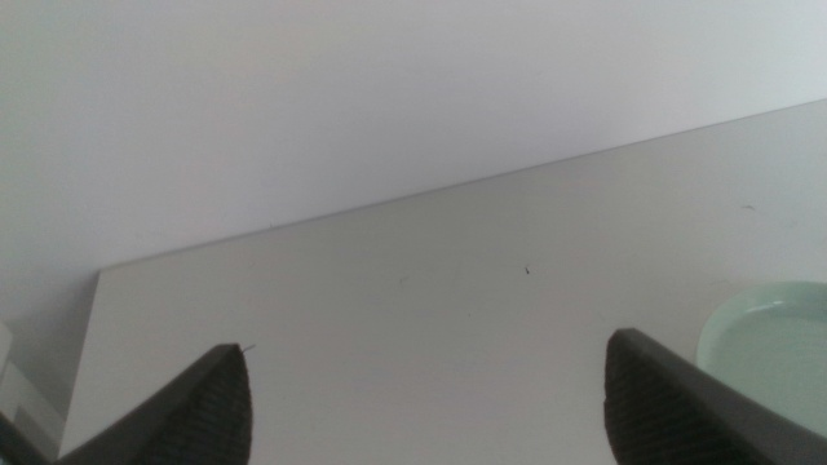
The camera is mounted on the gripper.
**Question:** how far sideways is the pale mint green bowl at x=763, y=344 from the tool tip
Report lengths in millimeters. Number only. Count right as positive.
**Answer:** +275

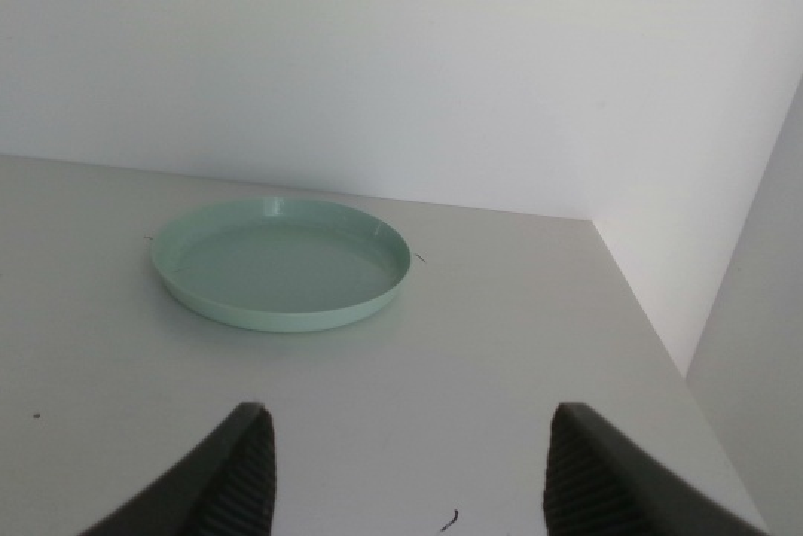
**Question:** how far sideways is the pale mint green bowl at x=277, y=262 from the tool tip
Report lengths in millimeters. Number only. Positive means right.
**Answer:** -85

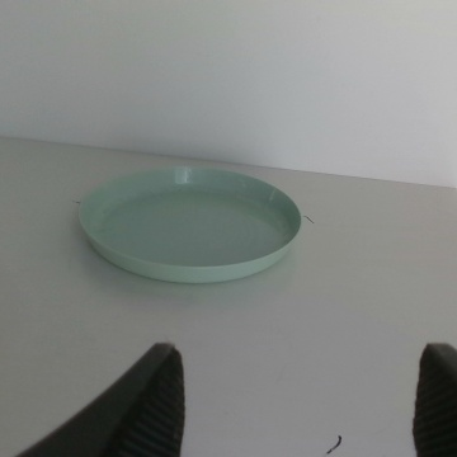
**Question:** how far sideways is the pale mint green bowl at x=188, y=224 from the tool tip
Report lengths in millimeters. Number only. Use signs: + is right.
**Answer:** -83

